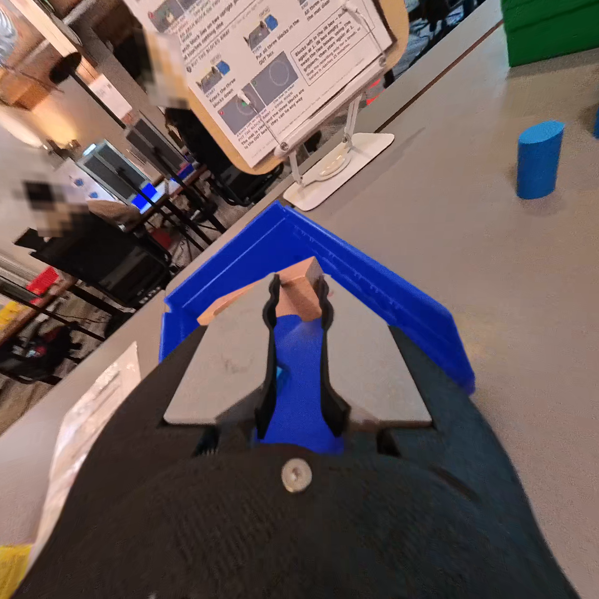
Need depth of the spot at pixel <256, 386> from the camera. [centimetres]
about 7.2cm
What distance is the spot at pixel <408, 56> from the camera at (centimetres)?
about 306.7cm
What's the z-distance of the spot at pixel <308, 305> from the camera (centimetres)?
about 15.5cm
Depth to the spot at pixel <194, 163>, please. [centimetres]
about 199.5cm
Along the viewing direction, how far away is the spot at pixel <536, 244> (centimetres)?
about 22.4cm
The spot at pixel <339, 578> vs the spot at pixel <63, 469>: is the first one nearer the camera? Reply YES or NO.
YES
Checking: how far is the spot at pixel <194, 163> from the spot at pixel <339, 578> (centimetres)?
about 240.5cm
